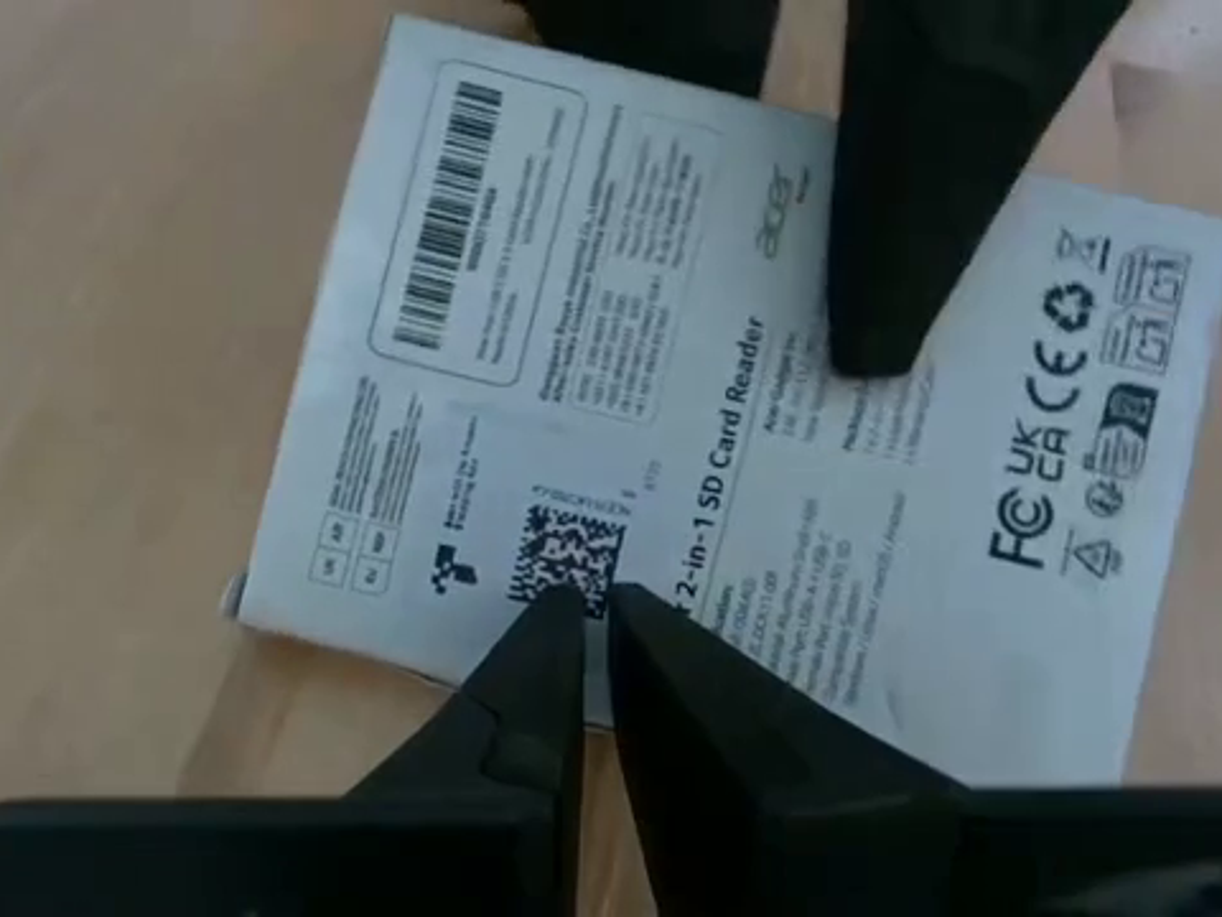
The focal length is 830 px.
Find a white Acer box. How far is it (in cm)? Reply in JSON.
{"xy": [579, 421], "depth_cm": 9.7}
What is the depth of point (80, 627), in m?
0.090
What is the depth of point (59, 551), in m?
0.093
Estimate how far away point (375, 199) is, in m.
0.098
